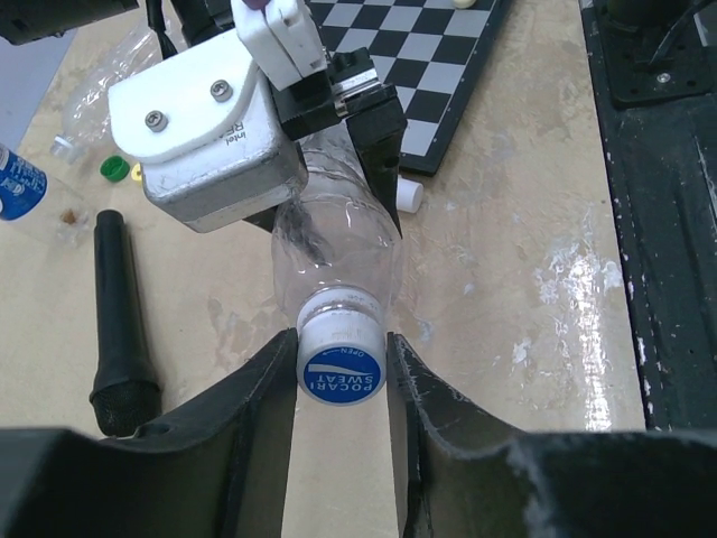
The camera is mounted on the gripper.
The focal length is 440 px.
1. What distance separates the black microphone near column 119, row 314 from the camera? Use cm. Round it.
Somewhere near 38 centimetres.
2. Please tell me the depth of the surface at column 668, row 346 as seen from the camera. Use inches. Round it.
About 11 inches.
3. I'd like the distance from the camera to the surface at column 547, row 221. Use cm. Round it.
It's roughly 34 centimetres from the lens.
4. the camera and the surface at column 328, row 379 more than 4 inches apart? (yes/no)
Yes.
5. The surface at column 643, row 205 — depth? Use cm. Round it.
Approximately 32 centimetres.
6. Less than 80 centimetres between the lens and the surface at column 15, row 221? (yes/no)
Yes.
